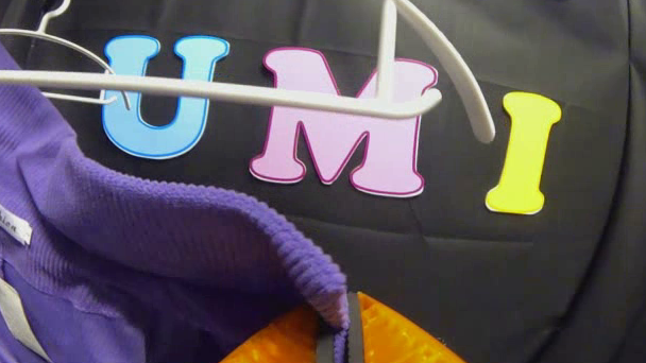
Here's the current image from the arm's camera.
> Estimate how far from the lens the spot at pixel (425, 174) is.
684 mm.
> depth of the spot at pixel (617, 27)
605 mm.
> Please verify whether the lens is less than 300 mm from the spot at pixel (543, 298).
Nope.
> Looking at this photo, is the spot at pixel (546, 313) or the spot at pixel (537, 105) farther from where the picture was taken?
The spot at pixel (546, 313).
